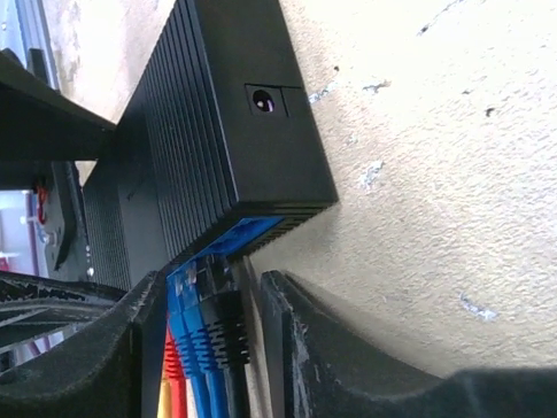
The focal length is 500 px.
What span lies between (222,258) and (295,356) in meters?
0.068

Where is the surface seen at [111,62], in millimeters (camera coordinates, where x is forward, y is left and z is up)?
(274, 94, 82)

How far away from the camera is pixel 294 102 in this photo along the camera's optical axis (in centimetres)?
13.2

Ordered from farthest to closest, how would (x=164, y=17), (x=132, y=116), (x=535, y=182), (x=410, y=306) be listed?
(x=164, y=17) > (x=132, y=116) > (x=410, y=306) > (x=535, y=182)

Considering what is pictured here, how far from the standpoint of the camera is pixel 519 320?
0.092 m

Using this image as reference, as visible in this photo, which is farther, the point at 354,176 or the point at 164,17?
the point at 164,17

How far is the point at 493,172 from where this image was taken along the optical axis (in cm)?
9.5

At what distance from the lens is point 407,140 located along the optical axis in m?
0.110

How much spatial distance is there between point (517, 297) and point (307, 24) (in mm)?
84

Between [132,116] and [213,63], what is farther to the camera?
[132,116]

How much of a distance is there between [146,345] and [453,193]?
0.217 ft

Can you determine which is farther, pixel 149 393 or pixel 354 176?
pixel 354 176

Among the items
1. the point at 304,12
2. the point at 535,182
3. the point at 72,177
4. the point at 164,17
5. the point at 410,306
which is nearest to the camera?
the point at 535,182

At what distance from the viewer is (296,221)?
13.5cm

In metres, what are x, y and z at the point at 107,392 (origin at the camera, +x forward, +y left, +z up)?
(0.060, 0.022, -0.023)

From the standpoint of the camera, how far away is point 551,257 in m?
0.087

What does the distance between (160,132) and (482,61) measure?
0.094 metres

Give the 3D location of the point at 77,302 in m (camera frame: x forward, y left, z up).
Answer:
(0.165, 0.070, -0.033)

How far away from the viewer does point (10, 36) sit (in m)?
0.576

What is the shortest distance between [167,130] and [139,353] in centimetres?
7.8

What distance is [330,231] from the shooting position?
13.1cm

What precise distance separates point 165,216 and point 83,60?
0.751 ft

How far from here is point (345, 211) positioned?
12.6cm
